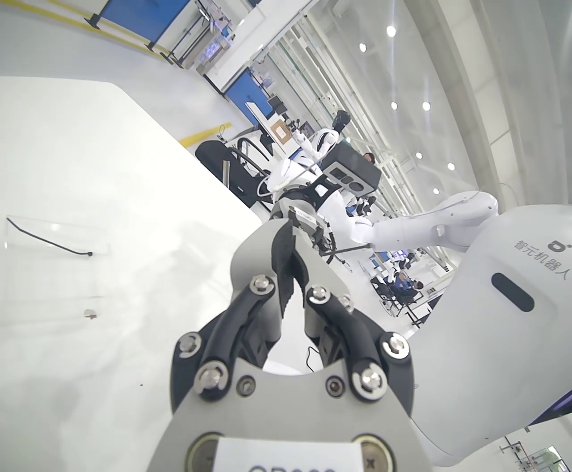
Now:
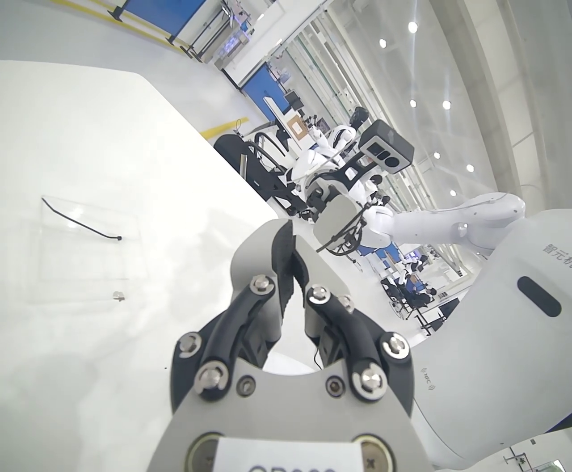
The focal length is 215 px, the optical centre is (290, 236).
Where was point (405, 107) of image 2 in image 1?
[387, 109]
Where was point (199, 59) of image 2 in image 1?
[180, 65]
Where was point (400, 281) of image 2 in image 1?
[389, 279]
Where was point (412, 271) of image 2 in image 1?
[400, 269]
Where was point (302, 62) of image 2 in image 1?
[285, 67]
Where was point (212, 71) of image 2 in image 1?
[193, 77]
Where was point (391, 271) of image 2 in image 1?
[380, 269]
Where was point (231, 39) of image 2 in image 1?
[212, 44]
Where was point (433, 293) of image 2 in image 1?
[422, 289]
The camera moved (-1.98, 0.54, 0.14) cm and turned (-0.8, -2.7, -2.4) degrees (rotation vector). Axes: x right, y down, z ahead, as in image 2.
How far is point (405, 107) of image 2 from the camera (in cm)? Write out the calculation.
Same point in image 1: (387, 109)
Lens distortion: small
Without the rotation = (387, 109) rotated by (0.8, 2.7, 2.4) degrees = (406, 106)
Shift in x = 406 − 405 = 1 px, too small to triangulate
Depth ≈ 473.4 cm
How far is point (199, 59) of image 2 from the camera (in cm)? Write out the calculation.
Same point in image 1: (180, 65)
Lens distortion: too large to triangulate
Depth ≈ 378.0 cm
